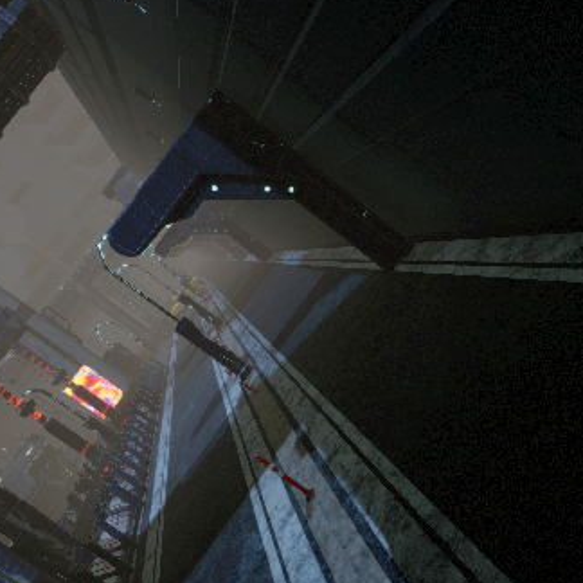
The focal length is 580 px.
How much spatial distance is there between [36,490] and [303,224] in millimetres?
30954

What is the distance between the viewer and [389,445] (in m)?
7.53

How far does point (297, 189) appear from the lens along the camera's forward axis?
11.4 metres

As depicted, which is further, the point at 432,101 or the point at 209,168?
the point at 209,168

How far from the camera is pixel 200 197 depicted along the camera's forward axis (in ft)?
36.2

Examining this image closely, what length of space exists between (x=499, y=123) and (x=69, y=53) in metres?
15.5

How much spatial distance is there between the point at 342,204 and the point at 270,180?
149 cm

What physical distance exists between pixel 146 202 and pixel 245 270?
80.5 ft

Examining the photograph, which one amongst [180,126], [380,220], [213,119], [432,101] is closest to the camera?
[432,101]

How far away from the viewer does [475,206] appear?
8.68m

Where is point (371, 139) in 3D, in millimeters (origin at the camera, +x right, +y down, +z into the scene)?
(1145, -2245, 8484)

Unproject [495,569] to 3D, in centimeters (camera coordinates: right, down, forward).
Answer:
(163, 224, 488)

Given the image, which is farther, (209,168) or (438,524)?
(209,168)

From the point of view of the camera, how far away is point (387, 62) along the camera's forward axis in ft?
20.3

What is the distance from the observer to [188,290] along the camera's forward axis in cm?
4808

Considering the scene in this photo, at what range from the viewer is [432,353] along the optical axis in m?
8.14

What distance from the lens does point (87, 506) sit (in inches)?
922

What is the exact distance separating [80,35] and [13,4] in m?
2.07

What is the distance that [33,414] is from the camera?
22992 millimetres

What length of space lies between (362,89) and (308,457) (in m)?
5.64

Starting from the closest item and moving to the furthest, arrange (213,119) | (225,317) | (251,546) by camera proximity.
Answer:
(251,546), (213,119), (225,317)

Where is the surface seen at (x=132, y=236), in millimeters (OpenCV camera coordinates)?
(-3040, -1057, 10674)
